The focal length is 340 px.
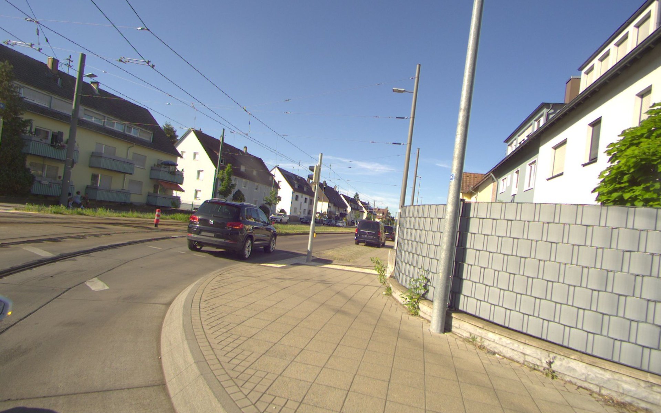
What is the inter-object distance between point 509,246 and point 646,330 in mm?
1374

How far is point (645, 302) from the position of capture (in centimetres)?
305

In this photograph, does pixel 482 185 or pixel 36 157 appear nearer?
pixel 36 157

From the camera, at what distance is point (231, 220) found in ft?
31.2

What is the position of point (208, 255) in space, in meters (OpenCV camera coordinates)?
(-3.71, 1.16, 10.20)

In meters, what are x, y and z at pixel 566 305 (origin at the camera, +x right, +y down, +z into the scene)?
(2.33, 0.86, 3.38)

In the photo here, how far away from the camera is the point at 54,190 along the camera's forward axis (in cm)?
2683

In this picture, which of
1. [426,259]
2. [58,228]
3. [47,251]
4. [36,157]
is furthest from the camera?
[36,157]

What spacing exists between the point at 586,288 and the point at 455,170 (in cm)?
188

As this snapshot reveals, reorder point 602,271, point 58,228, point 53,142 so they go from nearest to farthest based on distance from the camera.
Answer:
point 602,271
point 58,228
point 53,142

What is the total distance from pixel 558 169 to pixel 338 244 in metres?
13.4

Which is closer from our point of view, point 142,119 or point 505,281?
point 505,281

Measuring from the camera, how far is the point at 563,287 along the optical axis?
3512mm

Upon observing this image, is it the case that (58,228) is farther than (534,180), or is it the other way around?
(534,180)

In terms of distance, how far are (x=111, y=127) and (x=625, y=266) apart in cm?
3946

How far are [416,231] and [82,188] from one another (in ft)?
113

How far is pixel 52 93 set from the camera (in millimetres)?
29296

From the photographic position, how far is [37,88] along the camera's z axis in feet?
86.5

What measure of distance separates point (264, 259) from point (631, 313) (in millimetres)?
9496

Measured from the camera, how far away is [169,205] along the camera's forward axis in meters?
39.4

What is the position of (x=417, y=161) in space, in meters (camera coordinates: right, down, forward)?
(9.22, -5.61, 36.56)

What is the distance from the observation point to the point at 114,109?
36.5 metres

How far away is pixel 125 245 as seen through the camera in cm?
973
